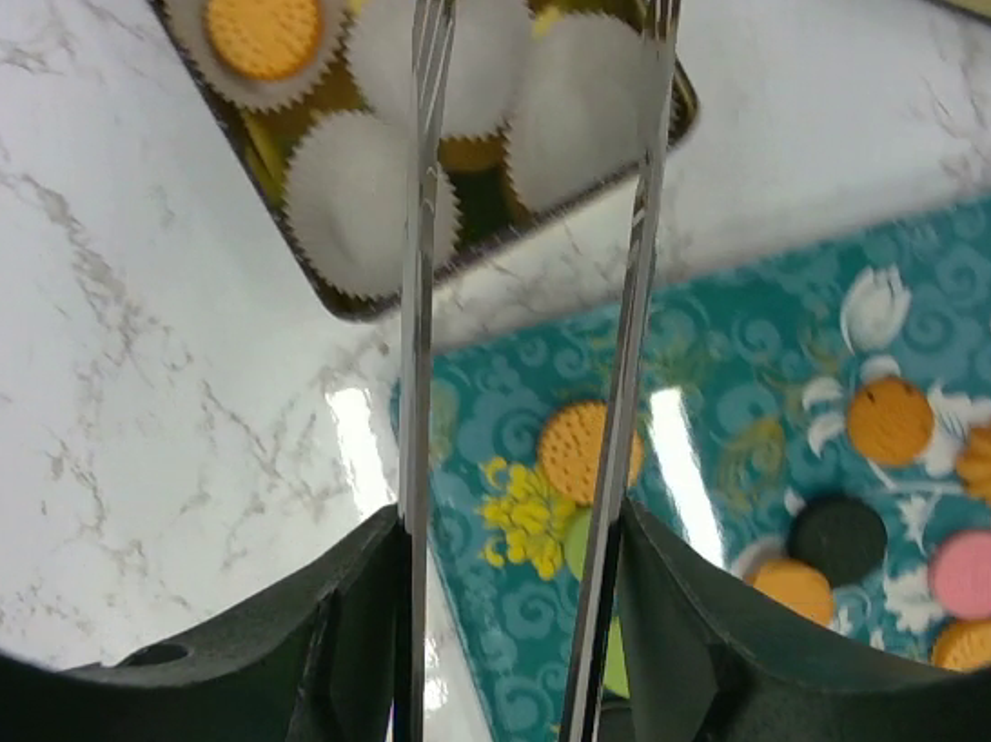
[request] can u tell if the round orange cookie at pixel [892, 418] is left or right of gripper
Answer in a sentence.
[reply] From the hand's current position, the round orange cookie at pixel [892, 418] is to the right.
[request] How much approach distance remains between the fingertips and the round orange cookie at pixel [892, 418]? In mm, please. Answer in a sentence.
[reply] The forward distance from the fingertips along the approach axis to the round orange cookie at pixel [892, 418] is 140 mm.
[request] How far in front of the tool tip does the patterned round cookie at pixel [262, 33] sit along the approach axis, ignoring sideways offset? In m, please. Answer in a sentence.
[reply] Along where the gripper points, the separation between its tips and the patterned round cookie at pixel [262, 33] is 0.235 m.
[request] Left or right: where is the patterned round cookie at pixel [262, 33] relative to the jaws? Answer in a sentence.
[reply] The patterned round cookie at pixel [262, 33] is positioned to the gripper's left.
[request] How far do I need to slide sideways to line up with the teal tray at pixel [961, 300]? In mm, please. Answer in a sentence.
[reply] In the left-right direction, the teal tray at pixel [961, 300] is displaced from the claw by 218 mm to the right.
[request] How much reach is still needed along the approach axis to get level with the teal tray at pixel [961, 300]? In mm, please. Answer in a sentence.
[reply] Ignoring sideways offset, the teal tray at pixel [961, 300] is ahead of the fingertips along the tool axis by 186 mm.
